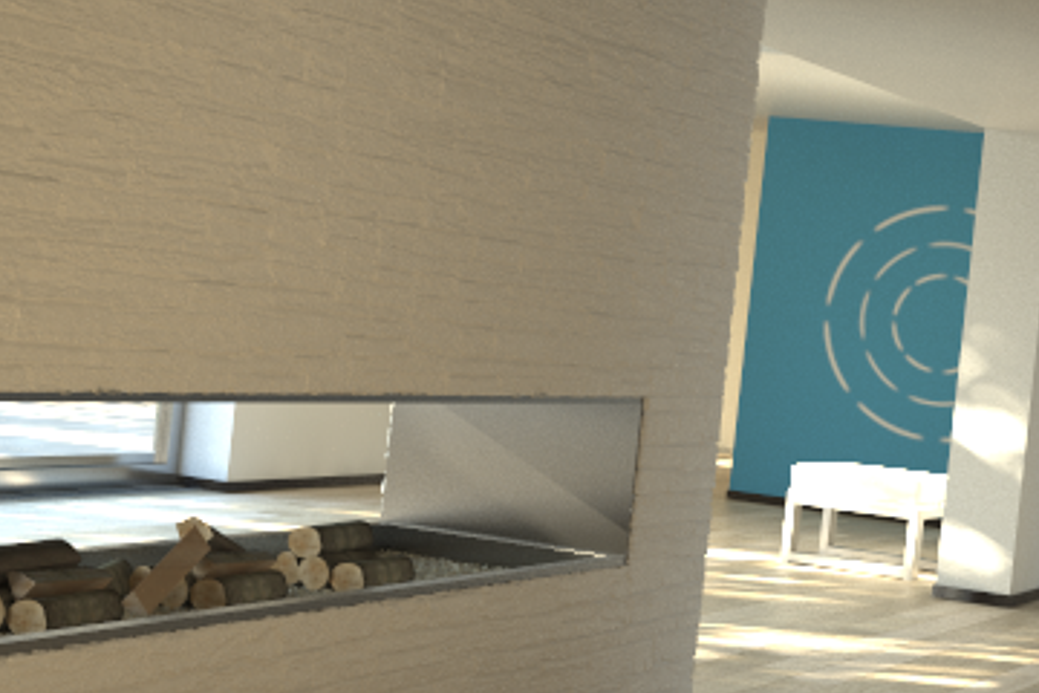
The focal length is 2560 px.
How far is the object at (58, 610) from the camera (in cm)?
457.2
